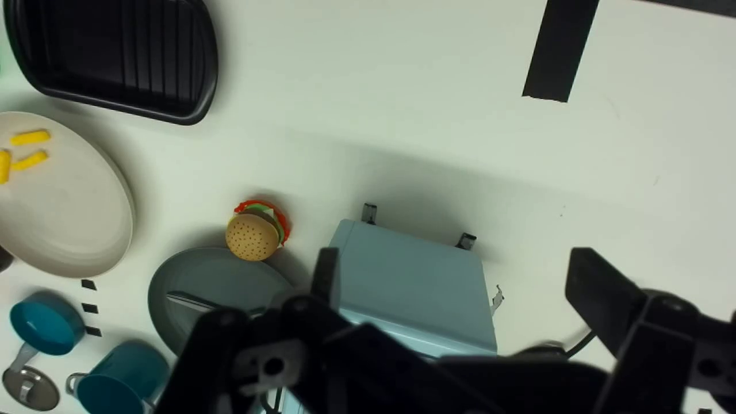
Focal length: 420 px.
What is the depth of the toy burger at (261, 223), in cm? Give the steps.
Physical size: about 8.0 cm
Endpoints: (233, 252), (277, 208)
Size in the image = sqrt((277 - 233)^2 + (252 - 208)^2) = 62 px
Depth = focal length * physical size / size in the image = 420 * 8.0 / 62 = 54.2 cm
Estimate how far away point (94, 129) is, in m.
0.564
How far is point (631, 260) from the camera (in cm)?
53.6
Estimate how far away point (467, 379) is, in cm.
8.9
